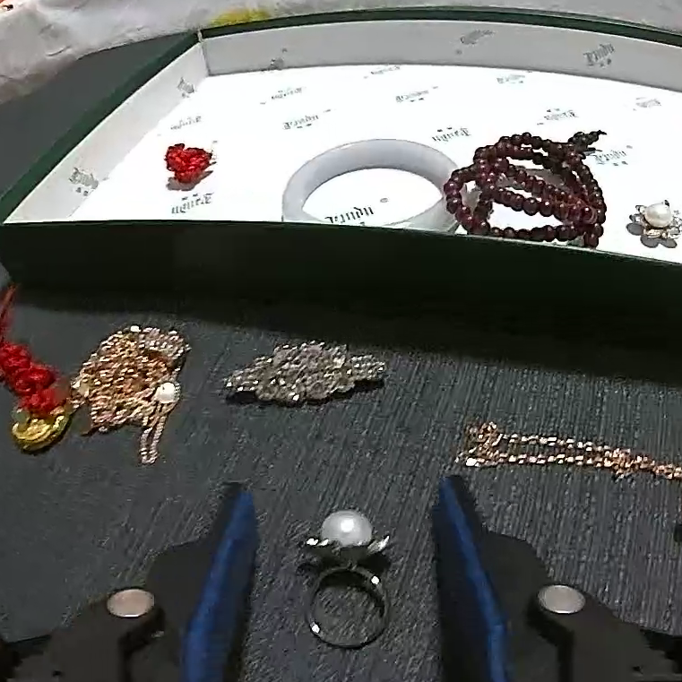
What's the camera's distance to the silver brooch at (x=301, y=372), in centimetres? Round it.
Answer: 15 centimetres
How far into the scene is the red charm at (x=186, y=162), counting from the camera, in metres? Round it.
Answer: 0.23 metres
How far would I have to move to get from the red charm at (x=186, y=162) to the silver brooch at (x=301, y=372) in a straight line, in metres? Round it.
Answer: 0.13 metres
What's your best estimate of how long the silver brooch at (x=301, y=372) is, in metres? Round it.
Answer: 0.04 metres
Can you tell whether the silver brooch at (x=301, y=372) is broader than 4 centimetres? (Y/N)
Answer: N
